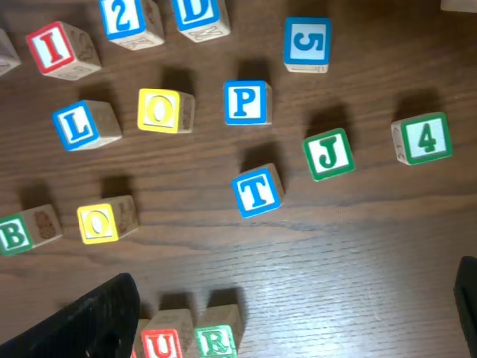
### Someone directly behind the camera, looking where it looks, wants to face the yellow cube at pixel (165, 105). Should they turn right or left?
left

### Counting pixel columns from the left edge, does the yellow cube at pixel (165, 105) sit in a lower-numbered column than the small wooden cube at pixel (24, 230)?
no

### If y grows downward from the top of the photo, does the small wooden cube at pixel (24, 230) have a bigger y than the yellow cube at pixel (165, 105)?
yes

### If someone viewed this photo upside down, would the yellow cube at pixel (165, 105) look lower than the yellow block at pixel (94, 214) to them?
yes

